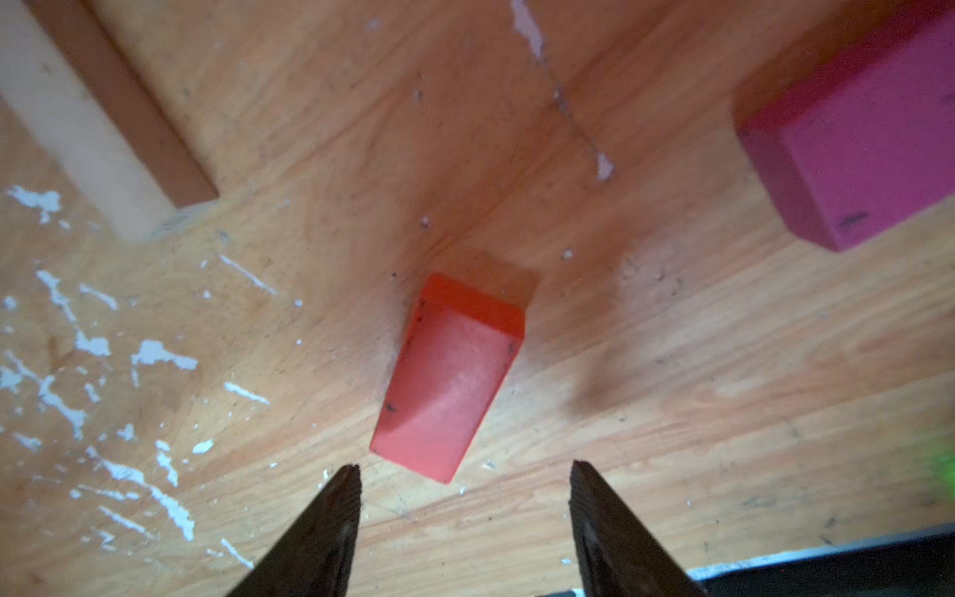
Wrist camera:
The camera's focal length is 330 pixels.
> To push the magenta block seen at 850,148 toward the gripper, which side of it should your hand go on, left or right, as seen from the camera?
right
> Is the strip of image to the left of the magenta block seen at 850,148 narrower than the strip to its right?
no
